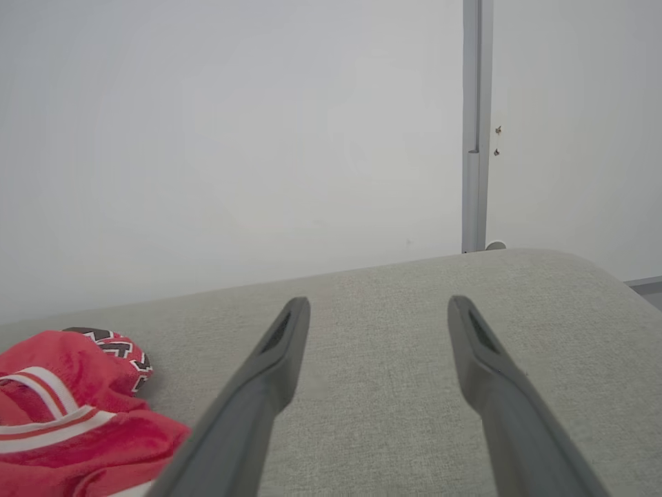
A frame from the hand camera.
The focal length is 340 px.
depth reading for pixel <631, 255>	74.2 centimeters
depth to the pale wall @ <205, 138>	55.9 centimeters
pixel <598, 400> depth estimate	23.4 centimeters
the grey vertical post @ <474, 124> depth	61.1 centimeters
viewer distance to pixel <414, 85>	53.3 centimeters
